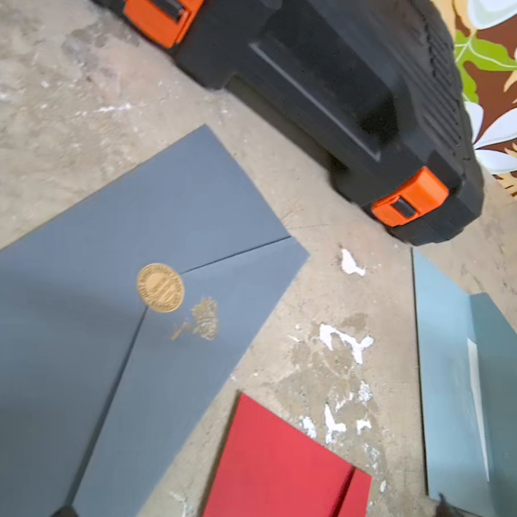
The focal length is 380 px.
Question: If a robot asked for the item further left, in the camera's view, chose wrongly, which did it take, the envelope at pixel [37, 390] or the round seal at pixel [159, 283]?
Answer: the round seal

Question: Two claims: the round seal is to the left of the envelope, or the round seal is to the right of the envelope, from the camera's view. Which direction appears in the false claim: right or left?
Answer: left

